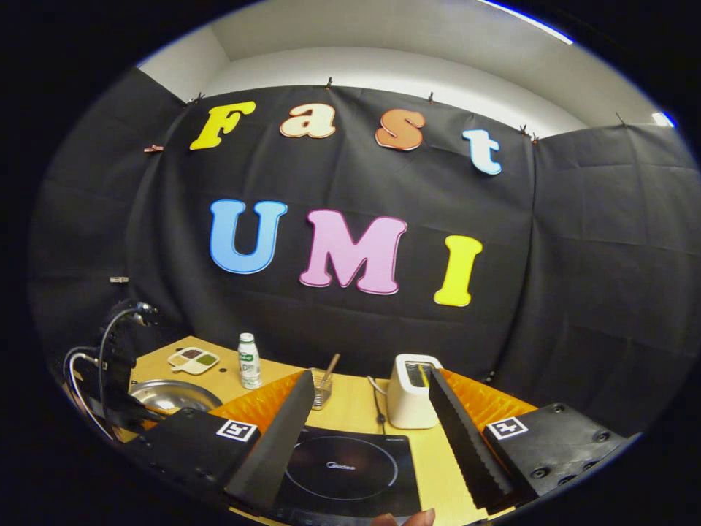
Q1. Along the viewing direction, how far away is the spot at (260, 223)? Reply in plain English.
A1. The spot at (260, 223) appears at a camera distance of 86.0 centimeters.

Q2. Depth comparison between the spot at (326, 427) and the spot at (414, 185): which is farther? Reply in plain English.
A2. Given the spot at (326, 427) and the spot at (414, 185), the farther one from the lens is the spot at (414, 185).

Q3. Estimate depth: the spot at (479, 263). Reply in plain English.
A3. The camera depth at the spot at (479, 263) is 89.3 centimeters.

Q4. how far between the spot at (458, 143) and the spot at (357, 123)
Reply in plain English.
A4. As the crow flies, the spot at (458, 143) to the spot at (357, 123) is 49.3 centimeters.

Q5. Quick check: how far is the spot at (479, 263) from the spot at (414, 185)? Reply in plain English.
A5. Measured point to point, the spot at (479, 263) and the spot at (414, 185) are 46.2 centimeters apart.

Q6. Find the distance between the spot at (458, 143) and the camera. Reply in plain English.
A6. Seen from the camera, the spot at (458, 143) lies at a depth of 91.3 centimeters.

